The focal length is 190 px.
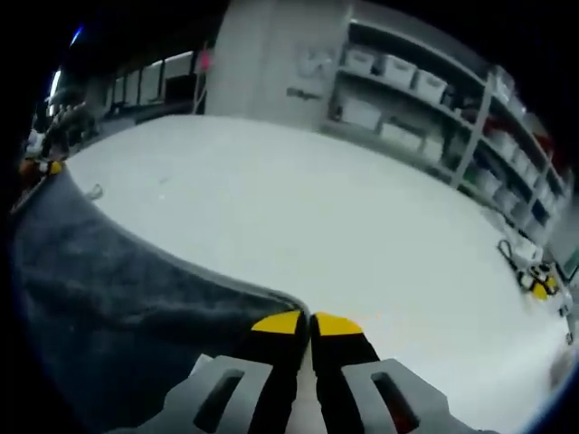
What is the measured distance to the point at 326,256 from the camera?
0.182 metres

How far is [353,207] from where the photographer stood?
0.880 feet

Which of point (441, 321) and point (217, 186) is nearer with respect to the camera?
point (441, 321)

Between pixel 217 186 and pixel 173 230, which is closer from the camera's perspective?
pixel 173 230

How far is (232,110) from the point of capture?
2070 millimetres

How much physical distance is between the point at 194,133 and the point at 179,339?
21.34 inches

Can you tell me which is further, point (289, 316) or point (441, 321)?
point (441, 321)

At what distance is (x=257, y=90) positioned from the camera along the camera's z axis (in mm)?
1894

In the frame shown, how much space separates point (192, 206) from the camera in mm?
197

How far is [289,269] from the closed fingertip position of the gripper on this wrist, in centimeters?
4.4

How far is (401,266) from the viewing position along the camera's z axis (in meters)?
0.192

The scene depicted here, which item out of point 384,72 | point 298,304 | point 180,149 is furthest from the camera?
point 384,72

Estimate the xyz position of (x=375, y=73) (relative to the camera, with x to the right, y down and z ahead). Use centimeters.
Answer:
(70.9, -147.2, 130.5)

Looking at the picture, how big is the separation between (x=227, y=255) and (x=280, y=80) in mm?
2507

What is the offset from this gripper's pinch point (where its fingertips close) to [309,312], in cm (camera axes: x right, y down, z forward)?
(-0.6, 0.8, 0.3)

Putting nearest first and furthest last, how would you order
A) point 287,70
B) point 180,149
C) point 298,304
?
point 298,304, point 180,149, point 287,70

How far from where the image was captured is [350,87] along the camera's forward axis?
68.35 inches

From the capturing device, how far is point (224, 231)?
178 mm

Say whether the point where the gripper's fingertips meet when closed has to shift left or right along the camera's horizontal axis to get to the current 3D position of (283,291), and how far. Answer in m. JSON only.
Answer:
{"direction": "left", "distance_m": 0.026}

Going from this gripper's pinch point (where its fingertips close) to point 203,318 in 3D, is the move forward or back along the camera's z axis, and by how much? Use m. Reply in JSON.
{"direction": "back", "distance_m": 0.022}

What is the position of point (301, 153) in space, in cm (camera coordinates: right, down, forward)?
(-0.1, -16.9, 42.1)

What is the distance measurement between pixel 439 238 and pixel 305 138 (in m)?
0.467

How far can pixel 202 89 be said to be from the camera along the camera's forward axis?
178.6 cm

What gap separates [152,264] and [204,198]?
0.112 m

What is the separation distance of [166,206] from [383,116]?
2383 mm

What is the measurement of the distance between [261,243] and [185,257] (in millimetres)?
72

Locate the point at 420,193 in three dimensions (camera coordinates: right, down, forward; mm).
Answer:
(292, -80, 406)
